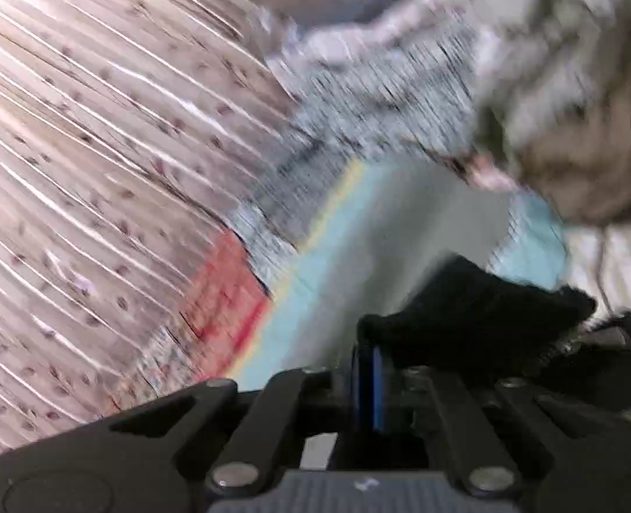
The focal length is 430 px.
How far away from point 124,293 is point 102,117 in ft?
1.721

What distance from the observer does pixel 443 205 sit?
0.534 metres

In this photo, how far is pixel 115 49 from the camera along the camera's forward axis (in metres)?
1.088

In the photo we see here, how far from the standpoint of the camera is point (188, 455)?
0.065m

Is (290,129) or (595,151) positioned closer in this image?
(595,151)

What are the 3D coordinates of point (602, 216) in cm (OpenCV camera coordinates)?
(23.6, -3.3, 30.1)

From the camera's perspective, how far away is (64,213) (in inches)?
44.46

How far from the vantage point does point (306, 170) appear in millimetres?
869

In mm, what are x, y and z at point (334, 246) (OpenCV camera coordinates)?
(25, -13, 595)

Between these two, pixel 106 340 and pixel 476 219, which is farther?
pixel 106 340

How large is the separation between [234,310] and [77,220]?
0.692 meters

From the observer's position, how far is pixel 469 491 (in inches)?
2.04

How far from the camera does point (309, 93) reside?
94.6 centimetres

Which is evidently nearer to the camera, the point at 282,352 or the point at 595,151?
the point at 595,151

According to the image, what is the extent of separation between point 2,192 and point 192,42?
0.734 m

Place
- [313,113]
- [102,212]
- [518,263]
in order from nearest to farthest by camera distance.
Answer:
[518,263] < [313,113] < [102,212]

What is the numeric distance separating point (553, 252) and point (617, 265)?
0.236 feet

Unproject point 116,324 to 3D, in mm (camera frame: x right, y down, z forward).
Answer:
(-619, 208, 1225)

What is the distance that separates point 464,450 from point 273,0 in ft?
3.752

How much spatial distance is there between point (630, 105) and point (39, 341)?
1.463m

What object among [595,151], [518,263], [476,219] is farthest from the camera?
[476,219]

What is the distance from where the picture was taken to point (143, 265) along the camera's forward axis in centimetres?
123.7

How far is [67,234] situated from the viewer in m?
1.142
